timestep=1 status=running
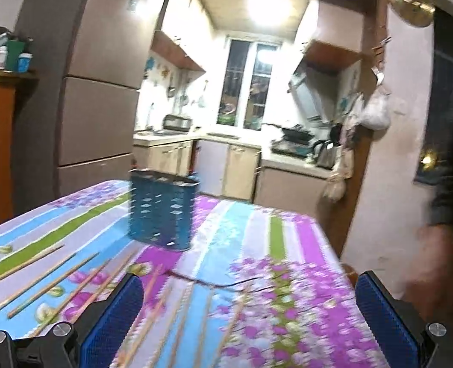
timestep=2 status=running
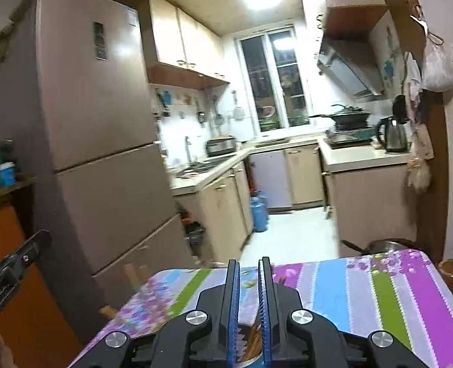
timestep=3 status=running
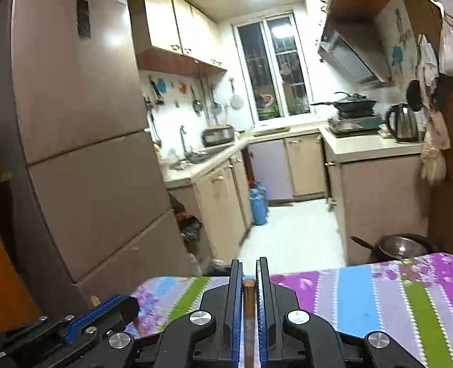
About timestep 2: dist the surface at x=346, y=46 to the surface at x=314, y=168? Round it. about 4 ft
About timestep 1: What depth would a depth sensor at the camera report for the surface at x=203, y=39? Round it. about 9 ft
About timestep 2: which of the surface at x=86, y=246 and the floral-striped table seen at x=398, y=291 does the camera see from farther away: the surface at x=86, y=246
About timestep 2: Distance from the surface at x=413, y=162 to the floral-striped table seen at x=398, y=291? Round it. about 3 ft
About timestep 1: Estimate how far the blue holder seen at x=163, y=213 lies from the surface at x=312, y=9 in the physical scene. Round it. about 7 ft
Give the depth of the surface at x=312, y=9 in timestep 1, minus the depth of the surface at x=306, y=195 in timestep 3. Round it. -4 ft
